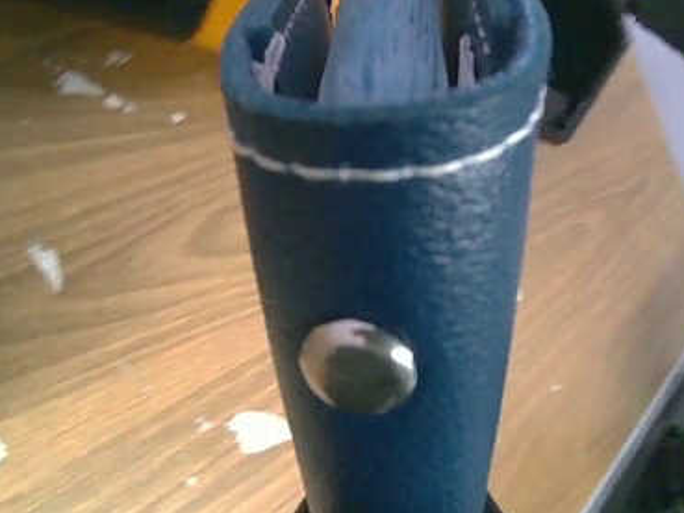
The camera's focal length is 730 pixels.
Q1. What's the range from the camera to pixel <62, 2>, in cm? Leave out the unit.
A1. 20.2

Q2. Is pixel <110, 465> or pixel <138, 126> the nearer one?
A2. pixel <110, 465>

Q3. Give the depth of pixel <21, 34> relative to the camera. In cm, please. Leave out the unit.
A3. 22.1

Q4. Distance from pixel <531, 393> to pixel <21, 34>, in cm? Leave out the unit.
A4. 27.5

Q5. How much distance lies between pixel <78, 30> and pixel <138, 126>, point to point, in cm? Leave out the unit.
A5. 3.4

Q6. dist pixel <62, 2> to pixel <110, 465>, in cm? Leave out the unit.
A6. 12.8

